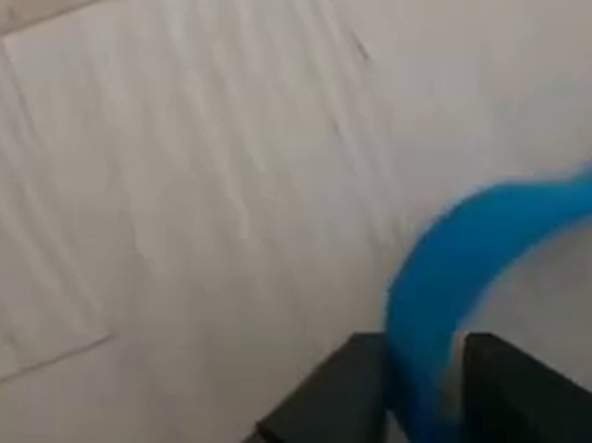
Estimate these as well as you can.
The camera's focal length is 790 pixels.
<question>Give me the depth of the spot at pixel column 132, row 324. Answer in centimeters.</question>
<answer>11.3</answer>
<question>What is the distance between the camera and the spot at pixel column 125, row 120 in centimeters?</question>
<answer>11.6</answer>
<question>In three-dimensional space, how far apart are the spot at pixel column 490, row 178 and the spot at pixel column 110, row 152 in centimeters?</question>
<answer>5.6</answer>
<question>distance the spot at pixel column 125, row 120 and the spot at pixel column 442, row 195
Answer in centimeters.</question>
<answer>4.8</answer>
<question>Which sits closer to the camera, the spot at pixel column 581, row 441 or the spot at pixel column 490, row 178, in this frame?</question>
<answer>spot at pixel column 581, row 441</answer>
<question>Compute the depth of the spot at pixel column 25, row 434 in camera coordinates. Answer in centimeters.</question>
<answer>11.0</answer>
